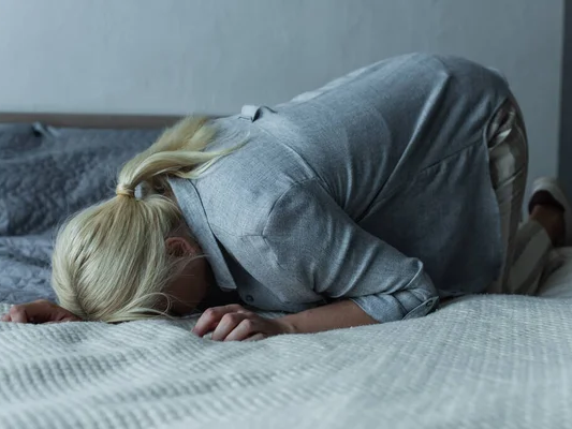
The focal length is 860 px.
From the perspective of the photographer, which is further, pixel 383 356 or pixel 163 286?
pixel 163 286

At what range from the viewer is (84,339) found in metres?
1.02

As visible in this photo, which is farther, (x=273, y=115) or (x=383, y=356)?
(x=273, y=115)

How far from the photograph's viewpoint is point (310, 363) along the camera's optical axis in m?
0.86

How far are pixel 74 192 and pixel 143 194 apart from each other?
594 mm

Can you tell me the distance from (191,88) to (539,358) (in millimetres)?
1476

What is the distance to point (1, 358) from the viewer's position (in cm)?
90

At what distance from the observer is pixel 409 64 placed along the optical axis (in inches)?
57.4

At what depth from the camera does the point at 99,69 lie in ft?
6.97

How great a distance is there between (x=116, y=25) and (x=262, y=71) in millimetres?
388

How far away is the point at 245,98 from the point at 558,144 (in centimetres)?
94

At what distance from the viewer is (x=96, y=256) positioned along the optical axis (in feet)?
3.69

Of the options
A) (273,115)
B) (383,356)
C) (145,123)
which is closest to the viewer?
(383,356)

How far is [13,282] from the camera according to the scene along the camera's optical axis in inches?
58.5

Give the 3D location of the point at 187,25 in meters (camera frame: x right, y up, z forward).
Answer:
(-0.25, 0.47, 2.16)

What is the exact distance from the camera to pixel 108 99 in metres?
2.14

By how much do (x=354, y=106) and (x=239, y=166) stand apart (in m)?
0.25

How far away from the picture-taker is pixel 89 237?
3.73 ft

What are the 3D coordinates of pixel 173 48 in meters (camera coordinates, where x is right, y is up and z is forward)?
(-0.28, 0.42, 2.16)

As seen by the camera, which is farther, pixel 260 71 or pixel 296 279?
pixel 260 71

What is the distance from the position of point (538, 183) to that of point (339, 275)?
0.98m

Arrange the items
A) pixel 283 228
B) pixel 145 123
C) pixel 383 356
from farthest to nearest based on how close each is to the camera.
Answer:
pixel 145 123 → pixel 283 228 → pixel 383 356

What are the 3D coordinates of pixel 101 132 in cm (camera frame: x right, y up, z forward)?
(-43, 19, 201)
